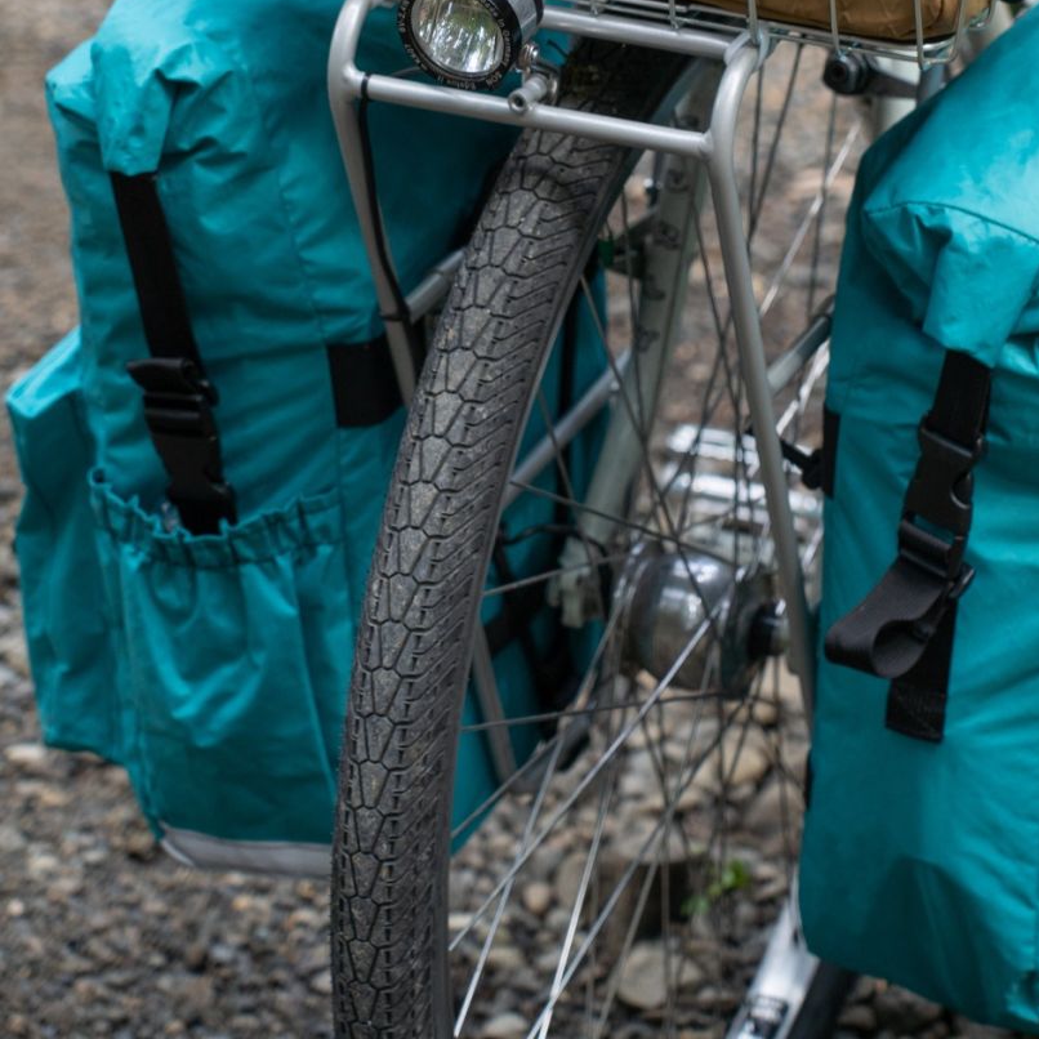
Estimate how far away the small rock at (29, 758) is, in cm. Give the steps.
Endpoints: (3, 757), (56, 757)
Actual size: about 3.2 cm
Size in pixels = 56 - 3 = 53 px
Focal length: about 4990 px
Distance = focal length * actual size / size in pixels = 4990 * 3.2 / 53 = 301.3 cm
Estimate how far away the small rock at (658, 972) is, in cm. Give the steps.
Endpoints: (616, 976), (701, 976)
Actual size: about 4.9 cm
Size in pixels = 701 - 616 = 85 px
Distance = focal length * actual size / size in pixels = 4990 * 4.9 / 85 = 287.7 cm
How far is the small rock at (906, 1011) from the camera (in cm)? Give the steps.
Endpoints: (873, 1002), (947, 1031)
Actual size: about 4.5 cm
Size in pixels = sqrt((947 - 873)^2 + (1031 - 1002)^2) = 79 px
Distance = focal length * actual size / size in pixels = 4990 * 4.5 / 79 = 284.2 cm
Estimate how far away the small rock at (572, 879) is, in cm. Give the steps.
Endpoints: (573, 853), (568, 905)
Actual size: about 3.1 cm
Size in pixels = sqrt((573 - 568)^2 + (905 - 853)^2) = 52 px
Distance = focal length * actual size / size in pixels = 4990 * 3.1 / 52 = 297.5 cm
